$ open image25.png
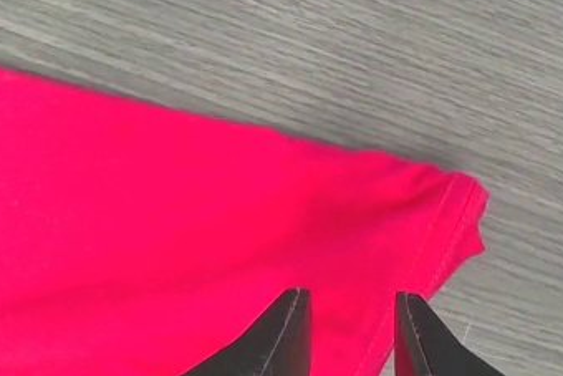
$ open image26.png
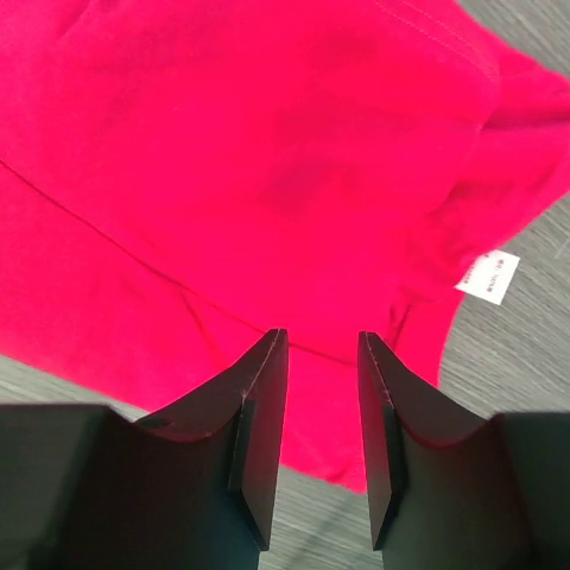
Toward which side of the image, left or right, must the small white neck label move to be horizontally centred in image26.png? left
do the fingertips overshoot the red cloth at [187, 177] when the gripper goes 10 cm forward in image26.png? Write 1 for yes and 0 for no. 1
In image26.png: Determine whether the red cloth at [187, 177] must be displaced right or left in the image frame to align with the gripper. right
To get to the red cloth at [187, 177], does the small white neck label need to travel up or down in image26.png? up
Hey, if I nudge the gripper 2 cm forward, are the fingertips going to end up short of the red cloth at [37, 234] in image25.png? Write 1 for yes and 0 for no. 1
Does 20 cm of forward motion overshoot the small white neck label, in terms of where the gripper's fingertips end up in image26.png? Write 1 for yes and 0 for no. 1
